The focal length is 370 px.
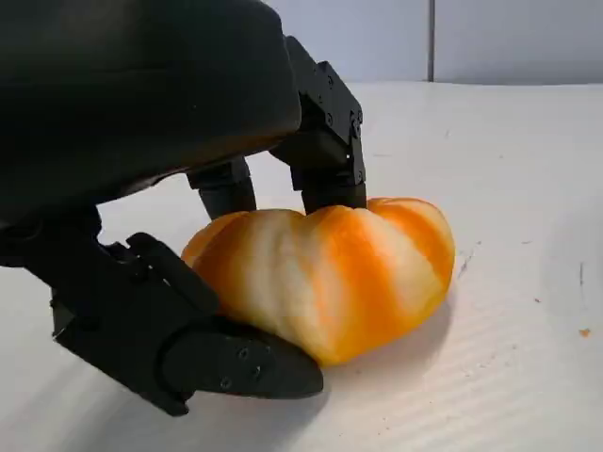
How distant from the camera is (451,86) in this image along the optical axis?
413mm

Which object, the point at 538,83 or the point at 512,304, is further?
the point at 538,83

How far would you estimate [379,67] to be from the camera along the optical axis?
467 millimetres

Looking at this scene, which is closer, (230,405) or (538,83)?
(230,405)

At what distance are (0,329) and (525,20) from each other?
0.490 metres

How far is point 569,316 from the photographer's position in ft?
0.471

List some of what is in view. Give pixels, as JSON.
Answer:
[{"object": "bread", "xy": [325, 273]}]

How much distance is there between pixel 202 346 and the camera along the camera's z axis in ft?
0.284

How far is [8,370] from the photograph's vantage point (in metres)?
0.161

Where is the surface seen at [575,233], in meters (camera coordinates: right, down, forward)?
(0.135, 0.003, 0.185)

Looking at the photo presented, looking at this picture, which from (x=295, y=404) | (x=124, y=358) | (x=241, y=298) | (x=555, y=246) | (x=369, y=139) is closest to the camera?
(x=124, y=358)

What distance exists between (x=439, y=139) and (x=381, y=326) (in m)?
0.227

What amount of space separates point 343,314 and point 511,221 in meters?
0.136

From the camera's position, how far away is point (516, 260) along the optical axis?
174 mm

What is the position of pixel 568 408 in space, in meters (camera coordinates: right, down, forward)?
(0.082, 0.057, 0.115)

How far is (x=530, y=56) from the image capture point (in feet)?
1.262

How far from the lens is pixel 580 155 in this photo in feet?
0.818

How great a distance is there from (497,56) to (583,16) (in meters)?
0.076
